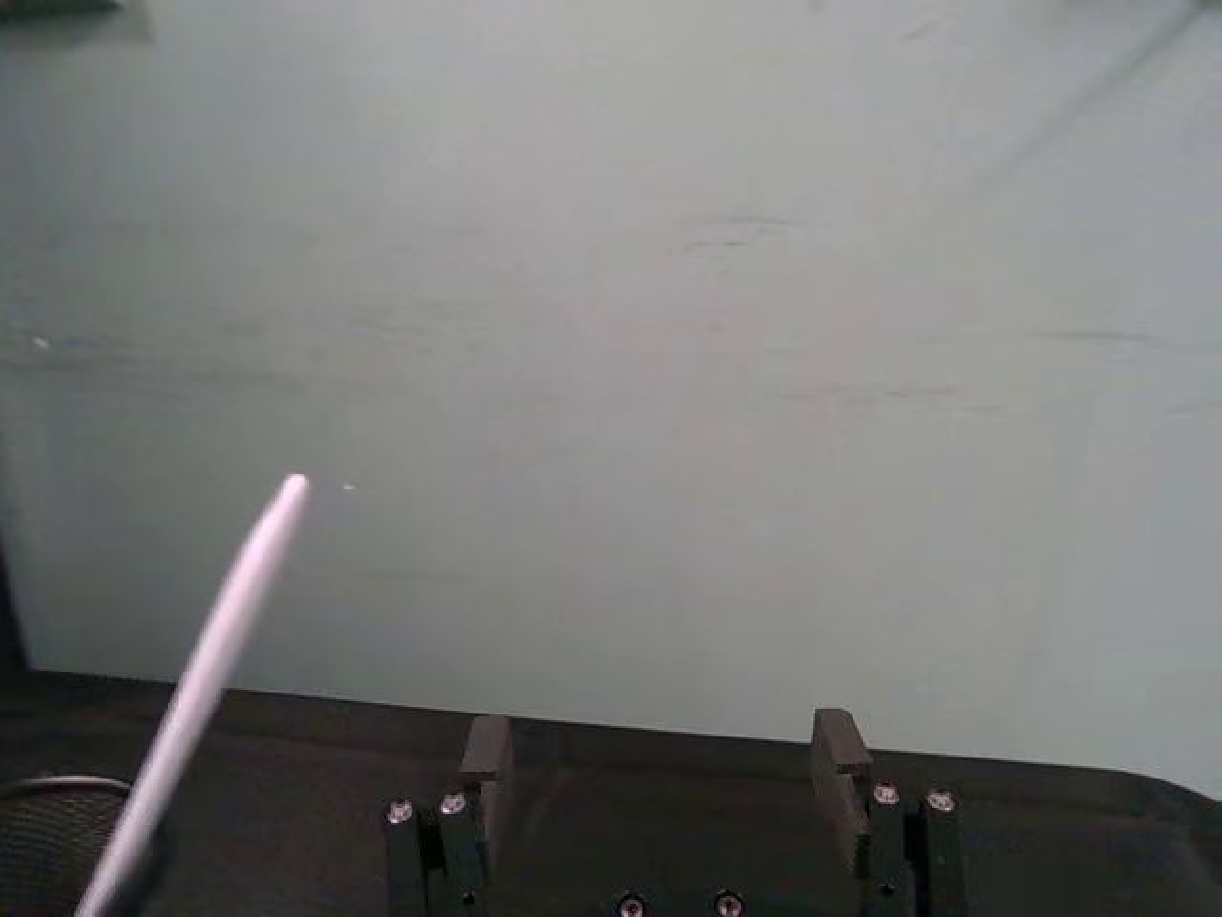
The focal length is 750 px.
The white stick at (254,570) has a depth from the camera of 18.5 cm.
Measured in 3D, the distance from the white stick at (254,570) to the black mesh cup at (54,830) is 26.8 cm.
